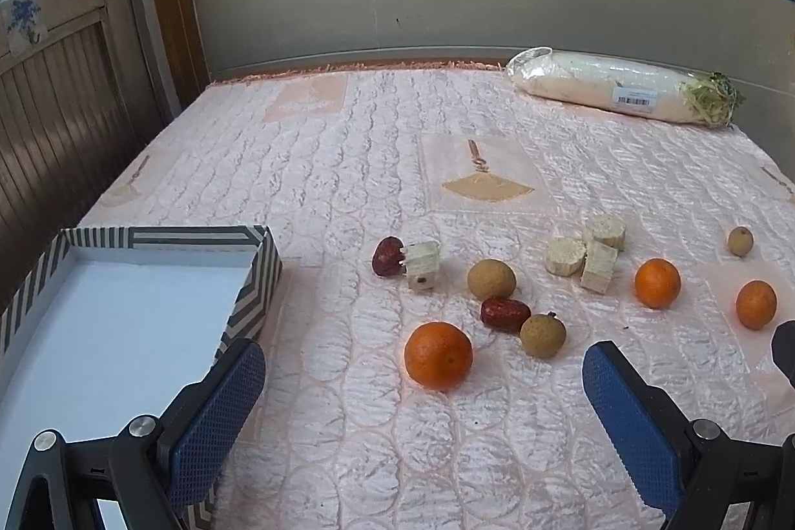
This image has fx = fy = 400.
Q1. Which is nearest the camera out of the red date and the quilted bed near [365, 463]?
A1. the quilted bed

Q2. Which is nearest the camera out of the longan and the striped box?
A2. the longan

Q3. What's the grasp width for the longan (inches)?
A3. 1.0 inches

